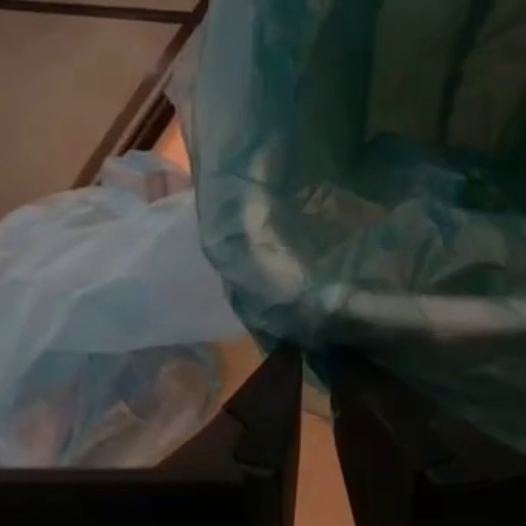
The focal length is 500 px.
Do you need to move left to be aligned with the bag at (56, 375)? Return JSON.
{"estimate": true}

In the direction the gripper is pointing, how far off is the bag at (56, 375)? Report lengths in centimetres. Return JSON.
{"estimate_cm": 19.2}

